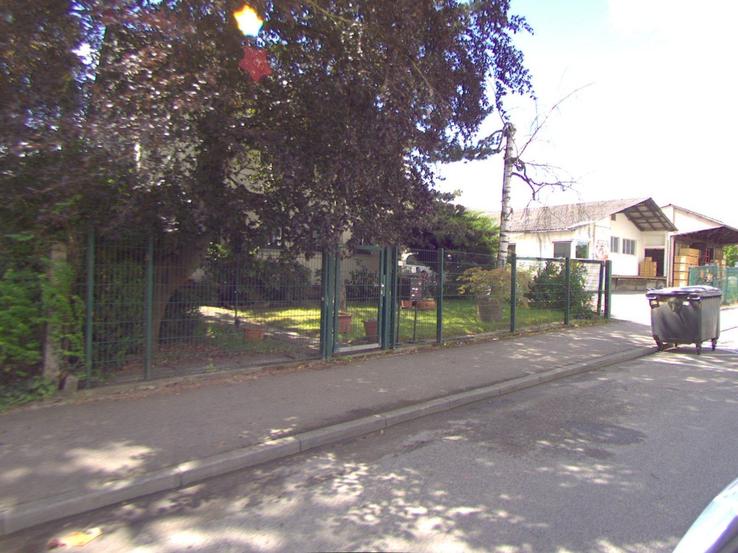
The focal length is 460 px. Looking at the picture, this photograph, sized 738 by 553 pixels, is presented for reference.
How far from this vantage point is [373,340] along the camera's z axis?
26.5ft

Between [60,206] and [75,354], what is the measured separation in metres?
1.62

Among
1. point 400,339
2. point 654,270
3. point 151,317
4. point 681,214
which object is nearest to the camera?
point 151,317

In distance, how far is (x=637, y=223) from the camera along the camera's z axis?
127ft

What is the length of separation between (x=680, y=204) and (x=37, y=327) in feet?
160

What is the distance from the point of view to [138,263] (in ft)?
20.9

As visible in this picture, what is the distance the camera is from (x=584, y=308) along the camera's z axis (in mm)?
13343

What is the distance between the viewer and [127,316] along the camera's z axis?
224 inches

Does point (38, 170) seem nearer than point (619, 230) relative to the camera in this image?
Yes

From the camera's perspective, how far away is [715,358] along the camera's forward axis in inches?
333

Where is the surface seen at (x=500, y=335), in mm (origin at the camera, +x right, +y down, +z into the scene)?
(2759, 1195, 9692)

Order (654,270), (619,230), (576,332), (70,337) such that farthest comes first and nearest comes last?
1. (654,270)
2. (619,230)
3. (576,332)
4. (70,337)

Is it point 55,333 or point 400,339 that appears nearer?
point 55,333

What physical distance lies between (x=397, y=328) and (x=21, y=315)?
639 cm

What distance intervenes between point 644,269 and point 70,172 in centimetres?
4341

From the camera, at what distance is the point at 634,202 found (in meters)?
31.9

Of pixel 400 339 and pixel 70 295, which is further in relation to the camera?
pixel 400 339

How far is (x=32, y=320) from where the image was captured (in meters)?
4.35

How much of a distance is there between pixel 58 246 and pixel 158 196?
1270 millimetres

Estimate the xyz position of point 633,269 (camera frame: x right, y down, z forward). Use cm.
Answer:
(2185, -55, 3820)

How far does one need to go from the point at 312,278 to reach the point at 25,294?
1320 cm

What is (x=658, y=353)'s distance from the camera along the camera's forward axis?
29.9 feet

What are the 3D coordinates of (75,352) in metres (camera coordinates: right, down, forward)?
(-3.26, 0.82, 5.05)
